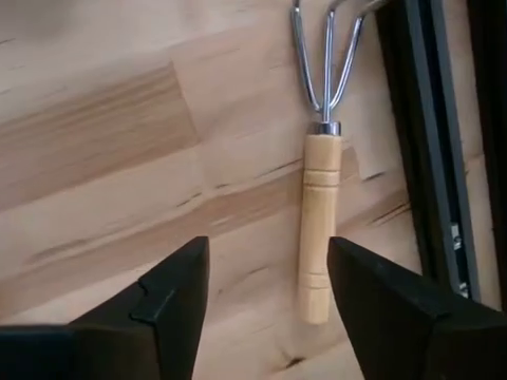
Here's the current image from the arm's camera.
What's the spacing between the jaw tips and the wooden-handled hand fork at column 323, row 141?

7.5 centimeters away.

